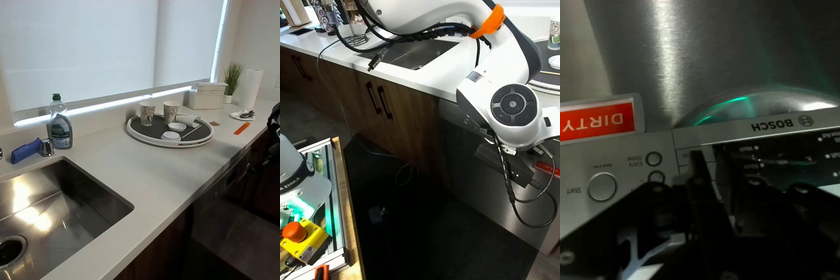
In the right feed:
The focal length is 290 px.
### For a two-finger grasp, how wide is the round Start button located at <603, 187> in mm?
approximately 22 mm

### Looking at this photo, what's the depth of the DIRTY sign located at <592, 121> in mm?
approximately 258 mm

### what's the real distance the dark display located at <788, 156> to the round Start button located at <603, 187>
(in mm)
approximately 144 mm

